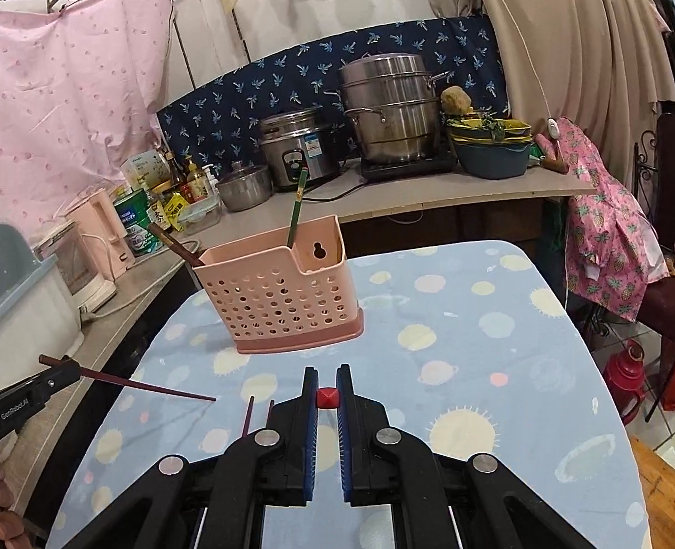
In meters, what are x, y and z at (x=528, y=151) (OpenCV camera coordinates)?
(0.506, -0.338, 0.665)

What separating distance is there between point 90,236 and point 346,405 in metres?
0.800

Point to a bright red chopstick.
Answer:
(326, 396)

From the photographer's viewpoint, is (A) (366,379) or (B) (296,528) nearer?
(B) (296,528)

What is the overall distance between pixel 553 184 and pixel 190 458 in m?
0.920

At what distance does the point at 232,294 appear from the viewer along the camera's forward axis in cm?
36.8

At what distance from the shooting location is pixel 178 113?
3.597 feet

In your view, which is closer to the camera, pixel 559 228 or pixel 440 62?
pixel 559 228

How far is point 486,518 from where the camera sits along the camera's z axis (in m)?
0.043

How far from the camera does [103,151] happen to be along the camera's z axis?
0.833 m

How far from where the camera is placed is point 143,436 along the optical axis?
12.28 inches

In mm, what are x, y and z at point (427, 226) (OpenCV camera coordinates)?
(239, -130, 800)

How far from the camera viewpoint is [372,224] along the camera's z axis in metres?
0.783

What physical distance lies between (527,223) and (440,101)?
1.491ft

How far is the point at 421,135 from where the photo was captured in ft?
2.598

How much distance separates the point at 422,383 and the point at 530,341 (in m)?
0.139

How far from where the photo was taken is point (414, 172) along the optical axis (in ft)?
2.717

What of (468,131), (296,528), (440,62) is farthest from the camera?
(440,62)
